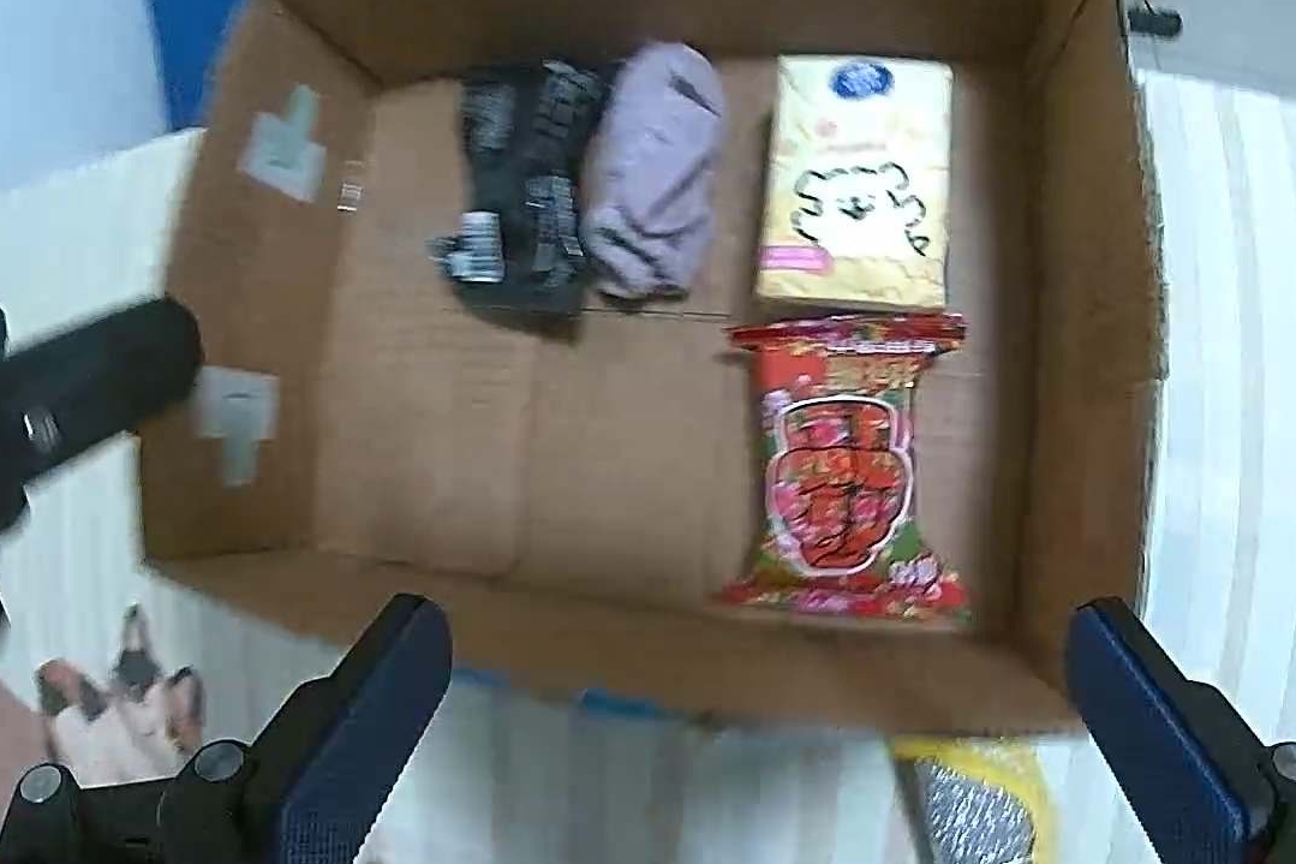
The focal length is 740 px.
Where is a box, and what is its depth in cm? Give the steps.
Location: (864, 129)
Endpoints: (767, 182), (949, 188)
Span in the image = √((949 - 767)² + (188 - 182)²) = 182 px
True span ≈ 6.2 cm
Depth = focal length · true span / span in the image = 740 · 6.2 / 182 = 25.2 cm
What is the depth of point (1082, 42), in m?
0.20
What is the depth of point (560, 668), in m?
0.20
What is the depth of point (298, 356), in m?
0.30
